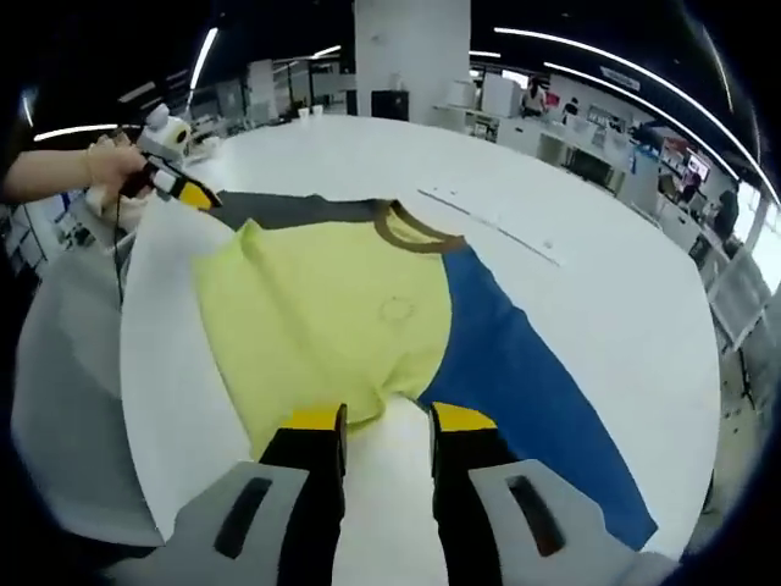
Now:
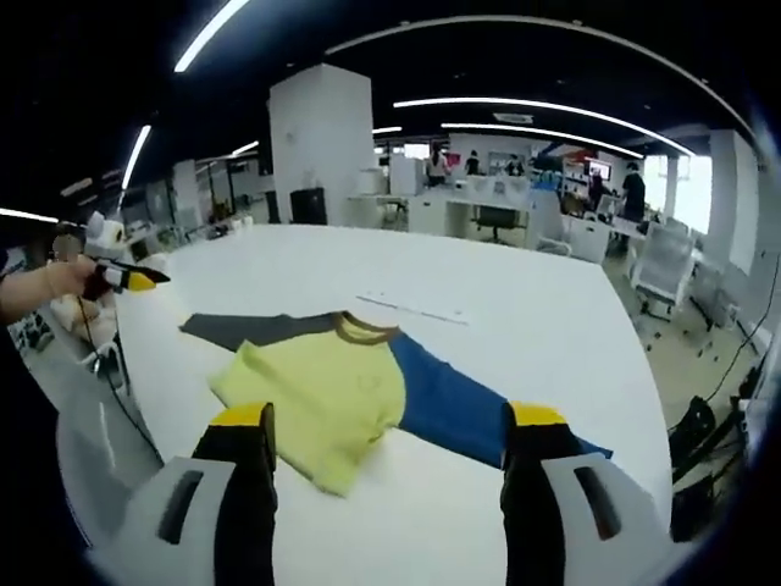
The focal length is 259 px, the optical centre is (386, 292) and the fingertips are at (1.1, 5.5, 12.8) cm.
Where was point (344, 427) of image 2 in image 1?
[330, 381]
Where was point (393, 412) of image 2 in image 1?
[418, 369]
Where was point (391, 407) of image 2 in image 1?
[416, 360]
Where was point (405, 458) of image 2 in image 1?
[413, 456]
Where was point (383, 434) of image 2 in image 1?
[385, 411]
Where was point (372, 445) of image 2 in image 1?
[364, 430]
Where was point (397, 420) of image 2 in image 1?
[422, 383]
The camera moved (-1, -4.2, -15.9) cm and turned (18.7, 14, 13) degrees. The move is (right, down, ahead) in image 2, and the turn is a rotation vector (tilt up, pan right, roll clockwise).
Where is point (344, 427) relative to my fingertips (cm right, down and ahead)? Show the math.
Same point in image 1: (330, 381)
Lens distortion: too large to triangulate
Depth ≈ 31.7 cm
Right of the camera ≈ -5.8 cm
Down from the camera ≈ 18.6 cm
Offset = (right, down, depth) - fingertips = (-5.8, 18.6, 31.7) - (1.1, 5.5, 12.8) = (-6.9, 13.1, 18.9) cm
Would the fingertips close on that exact spot? no
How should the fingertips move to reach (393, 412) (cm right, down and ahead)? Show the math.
Same point in image 1: (418, 369)
Lens distortion: too large to triangulate
Depth ≈ 33.5 cm
Right of the camera ≈ 0.9 cm
Down from the camera ≈ 16.7 cm
Offset = (right, down, depth) - fingertips = (0.9, 16.7, 33.5) - (1.1, 5.5, 12.8) = (-0.2, 11.2, 20.7) cm
Would the fingertips close on that exact spot? no
